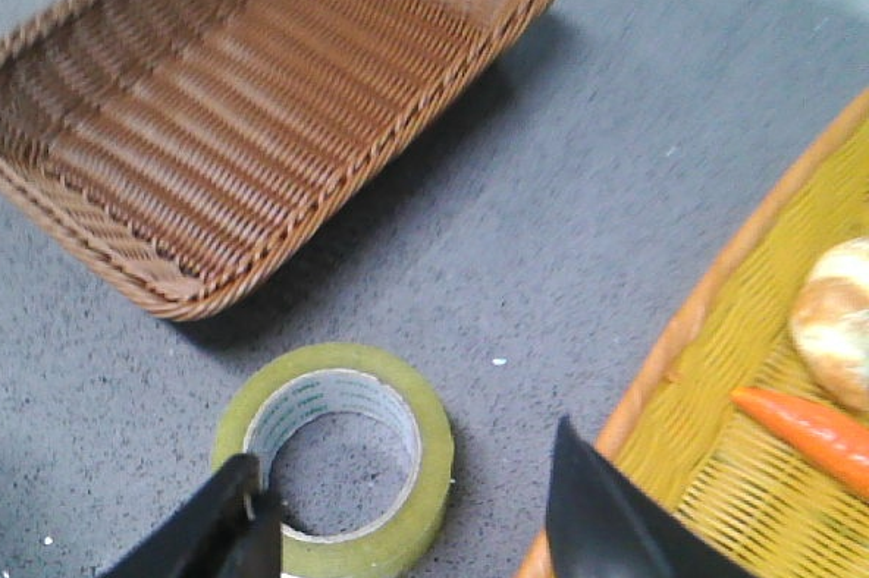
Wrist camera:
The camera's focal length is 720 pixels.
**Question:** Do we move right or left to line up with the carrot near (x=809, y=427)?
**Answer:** right

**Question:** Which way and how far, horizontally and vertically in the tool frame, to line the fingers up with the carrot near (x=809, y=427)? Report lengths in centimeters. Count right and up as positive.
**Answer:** [18.9, -10.3]

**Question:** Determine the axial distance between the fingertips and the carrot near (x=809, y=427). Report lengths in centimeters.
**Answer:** 20.2

